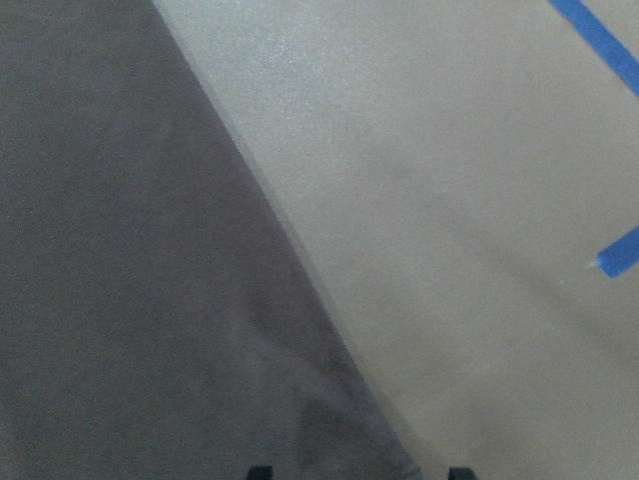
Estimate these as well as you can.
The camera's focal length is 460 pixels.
**Which has more distance from the camera: point (x=556, y=383) or point (x=49, y=87)?**
Point (x=49, y=87).

**If I'm looking through this camera, how far away is point (x=87, y=196)? Report lengths in m. Round it.**
0.20 m.

**So how far away from us is point (x=345, y=324) in this picture? Report lengths in m. Round it.**
0.17 m.

**Next, the distance between point (x=87, y=196) and point (x=612, y=430). Report lengths in m. Round it.**
0.22 m.

**depth of point (x=45, y=373)
Report lengths in m. Round it.**
0.18 m.

**does point (x=612, y=430) sit further than 0.09 m away from the lens**
Yes.

**Now find how far point (x=345, y=324) is from point (x=45, y=373). Report lengths in m. Round it.**
0.12 m.

**how far is it point (x=556, y=383) to point (x=49, y=87)
Report lengths in m. Round it.**
0.24 m.

